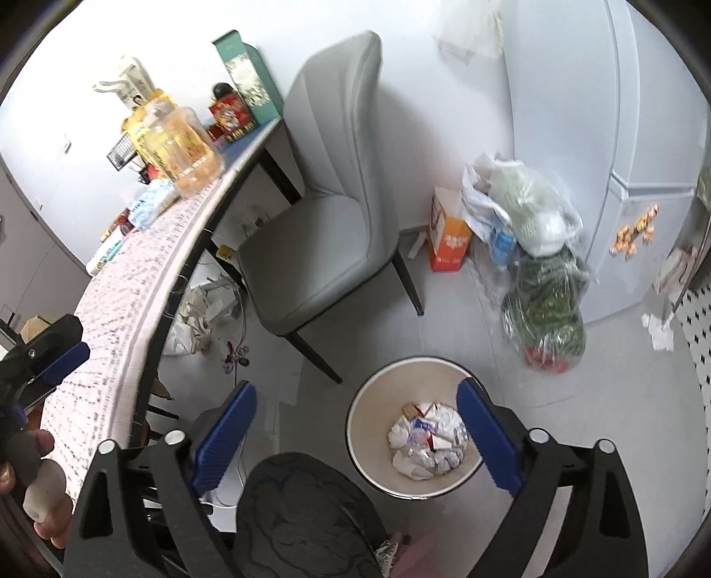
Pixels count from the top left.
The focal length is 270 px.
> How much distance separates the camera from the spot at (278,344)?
Somewhere near 1142 mm.
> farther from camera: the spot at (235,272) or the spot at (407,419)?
Probably the spot at (235,272).
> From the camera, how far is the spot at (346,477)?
Around 359 mm.
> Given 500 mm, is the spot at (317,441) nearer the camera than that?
No.
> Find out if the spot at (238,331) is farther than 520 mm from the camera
Yes.
